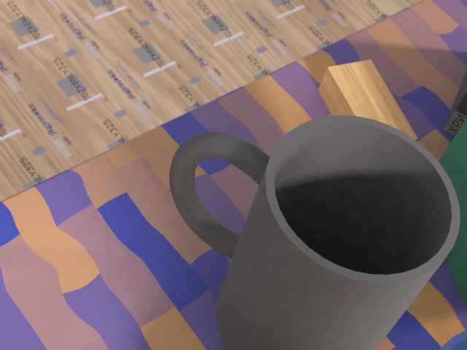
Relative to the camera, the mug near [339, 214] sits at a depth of 35.8 centimeters.
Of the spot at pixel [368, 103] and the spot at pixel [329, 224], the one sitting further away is the spot at pixel [368, 103].
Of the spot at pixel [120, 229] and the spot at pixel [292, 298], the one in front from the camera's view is the spot at pixel [292, 298].
